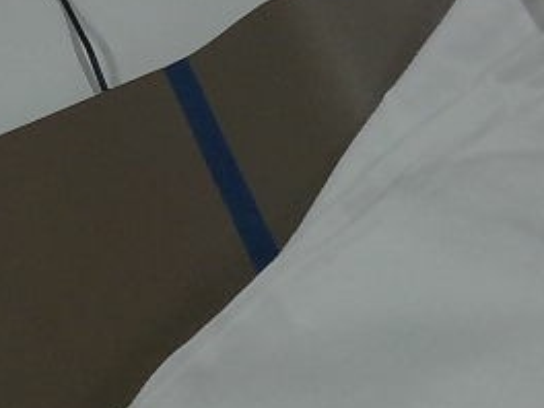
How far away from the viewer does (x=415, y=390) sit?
30.0 centimetres

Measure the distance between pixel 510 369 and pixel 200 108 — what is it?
14.9 cm

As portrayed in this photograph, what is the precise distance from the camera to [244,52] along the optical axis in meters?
0.374

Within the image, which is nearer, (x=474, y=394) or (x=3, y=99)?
(x=474, y=394)

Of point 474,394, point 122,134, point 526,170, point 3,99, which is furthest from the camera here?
point 3,99

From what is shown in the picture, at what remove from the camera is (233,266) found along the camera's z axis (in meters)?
0.331

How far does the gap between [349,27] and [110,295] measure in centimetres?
13.8

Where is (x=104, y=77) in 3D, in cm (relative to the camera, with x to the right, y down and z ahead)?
(-9.2, -6.9, 52.1)

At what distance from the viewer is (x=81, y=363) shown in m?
0.320

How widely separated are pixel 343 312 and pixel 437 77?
0.094m

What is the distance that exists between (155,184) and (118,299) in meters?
0.048

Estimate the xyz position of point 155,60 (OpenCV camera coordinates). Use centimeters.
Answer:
(-6.3, -7.8, 52.1)

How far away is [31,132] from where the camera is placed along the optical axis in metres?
0.373

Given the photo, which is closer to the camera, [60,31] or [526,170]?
[526,170]

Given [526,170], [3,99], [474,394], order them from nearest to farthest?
[474,394], [526,170], [3,99]

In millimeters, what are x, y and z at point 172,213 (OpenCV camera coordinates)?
(-36, 3, 346)

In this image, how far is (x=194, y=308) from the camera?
326mm

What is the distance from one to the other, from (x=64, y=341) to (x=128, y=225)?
0.048 meters

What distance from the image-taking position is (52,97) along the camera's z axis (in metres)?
0.519

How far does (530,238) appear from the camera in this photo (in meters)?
0.321

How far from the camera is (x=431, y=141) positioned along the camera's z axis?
0.344m

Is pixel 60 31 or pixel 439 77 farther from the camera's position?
pixel 60 31

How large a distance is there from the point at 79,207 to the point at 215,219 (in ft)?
0.172
